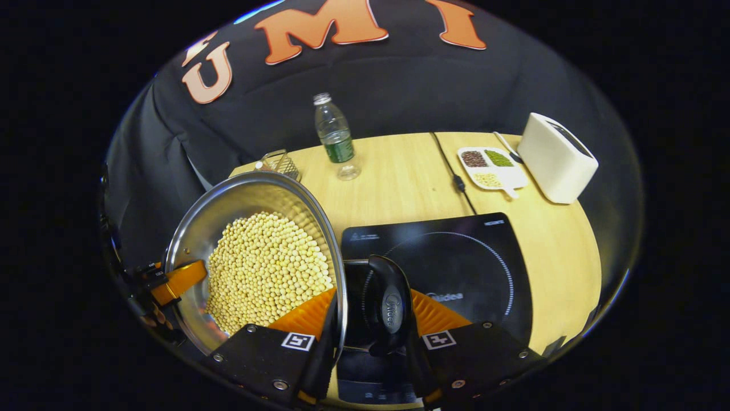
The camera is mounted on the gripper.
depth reading for the spot at (x=278, y=99) (mm)	395
depth reading for the pot near (x=239, y=196) (mm)	184
depth reading for the black induction cooktop near (x=468, y=263) (mm)	144
